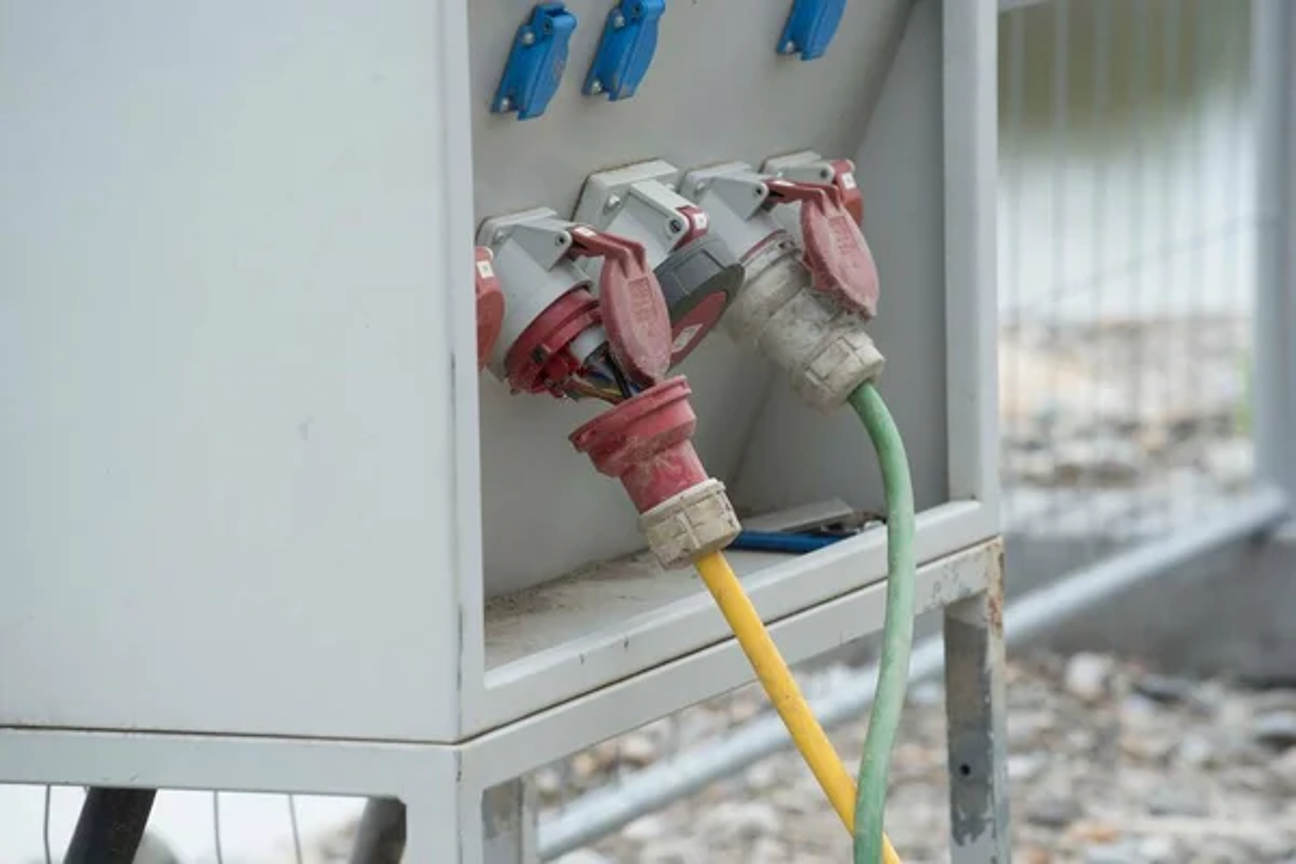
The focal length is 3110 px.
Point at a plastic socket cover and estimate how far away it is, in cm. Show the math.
Location: (698, 290)
Endpoints: (675, 363), (713, 234)
Span in pixels = √((713 - 675)² + (363 - 234)²) = 134 px
Physical span ≈ 8.0 cm
Distance = focal length · physical span / span in pixels = 3110 · 8.0 / 134 = 185.7 cm
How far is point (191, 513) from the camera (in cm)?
167.7
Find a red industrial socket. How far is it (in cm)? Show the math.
Location: (584, 312)
Endpoints: (515, 389), (651, 273)
Span in pixels = √((651 - 515)² + (389 - 273)²) = 179 px
Physical span ≈ 10.1 cm
Distance = focal length · physical span / span in pixels = 3110 · 10.1 / 179 = 175.5 cm
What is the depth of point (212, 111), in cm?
165.6
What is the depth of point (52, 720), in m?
1.716
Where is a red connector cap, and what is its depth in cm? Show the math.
Location: (629, 303)
Endpoints: (601, 232), (657, 381)
Span in pixels = √((657 - 601)² + (381 - 232)²) = 159 px
Physical span ≈ 8.9 cm
Distance = focal length · physical span / span in pixels = 3110 · 8.9 / 159 = 174.1 cm
